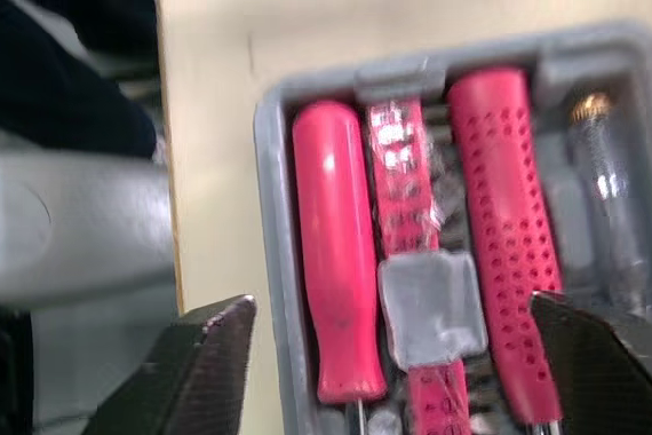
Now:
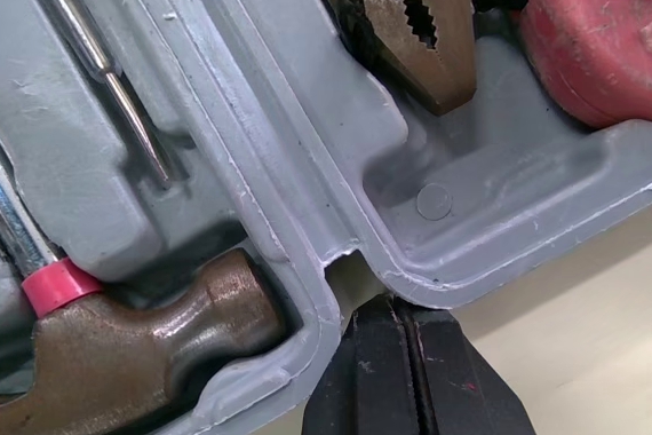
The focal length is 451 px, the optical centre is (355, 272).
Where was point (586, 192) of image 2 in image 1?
out of view
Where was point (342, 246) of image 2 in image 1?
out of view
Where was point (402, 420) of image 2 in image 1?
on the gripper
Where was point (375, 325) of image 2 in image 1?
on the gripper
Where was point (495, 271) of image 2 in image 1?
out of view
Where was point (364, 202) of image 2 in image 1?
out of view
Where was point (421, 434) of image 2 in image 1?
on the gripper
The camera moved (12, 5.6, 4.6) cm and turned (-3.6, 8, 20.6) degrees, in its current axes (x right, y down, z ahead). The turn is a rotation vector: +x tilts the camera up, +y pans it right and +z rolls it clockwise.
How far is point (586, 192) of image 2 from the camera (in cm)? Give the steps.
Match in image 1: out of view, so can't triangulate
Estimated depth ≈ 8.1 cm
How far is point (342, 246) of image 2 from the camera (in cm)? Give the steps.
Match in image 1: out of view, so can't triangulate
Estimated depth ≈ 8.2 cm
